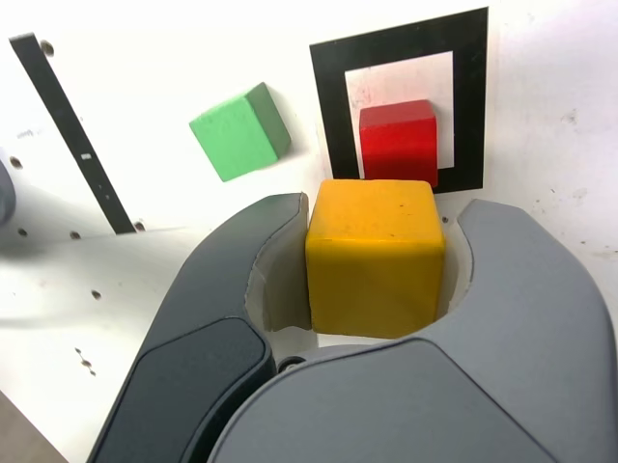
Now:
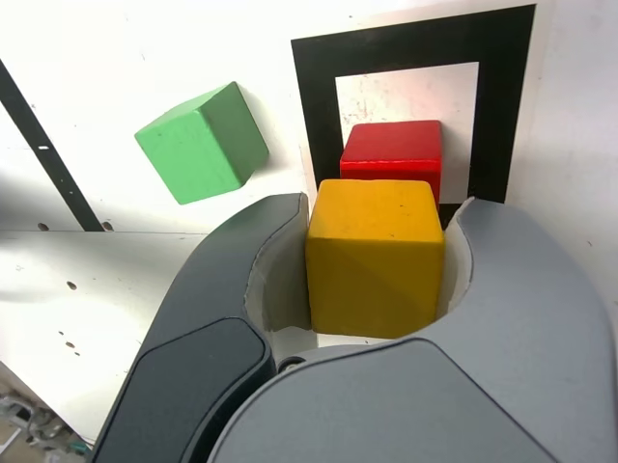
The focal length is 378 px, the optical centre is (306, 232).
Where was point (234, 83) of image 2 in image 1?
[262, 83]
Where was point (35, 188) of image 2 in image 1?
[71, 197]
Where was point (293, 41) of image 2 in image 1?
[311, 46]
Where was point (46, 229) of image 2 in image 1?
[78, 237]
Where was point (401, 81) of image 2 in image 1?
[396, 71]
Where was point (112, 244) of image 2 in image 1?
[141, 245]
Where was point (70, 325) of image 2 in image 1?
[87, 341]
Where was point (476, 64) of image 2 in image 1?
[451, 52]
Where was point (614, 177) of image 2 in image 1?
[562, 133]
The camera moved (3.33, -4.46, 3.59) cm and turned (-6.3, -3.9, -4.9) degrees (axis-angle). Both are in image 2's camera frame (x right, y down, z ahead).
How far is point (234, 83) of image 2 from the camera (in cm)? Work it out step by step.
Match in image 1: (262, 83)
Lens distortion: small
With the camera's turn undone = (262, 83) rotated by (6.3, 3.9, 4.9) degrees = (302, 31)
Shift in x = 302 - 234 = 68 px
Pixels from centre = 302 - 306 = -4 px
Depth = (focal length × move right - pixels from centre × move ahead) / shift = (378 × 3.33 - (-4) × 3.59) / 68 = (1258.74 - (-14.36)) / 68 = 1273.1 / 68 = 18.7 cm
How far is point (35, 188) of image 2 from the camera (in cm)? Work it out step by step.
Match in image 1: (71, 197)
Lens distortion: small
With the camera's turn undone = (71, 197) rotated by (6.3, 3.9, 4.9) degrees = (107, 138)
Shift in x = 107 - 35 = 72 px
Pixels from centre = 107 - 306 = -199 px
Depth = (focal length × move right - pixels from centre × move ahead) / shift = (378 × 3.33 - (-199) × 3.59) / 72 = (1258.74 - (-714.41)) / 72 = 1973.15 / 72 = 27.4 cm
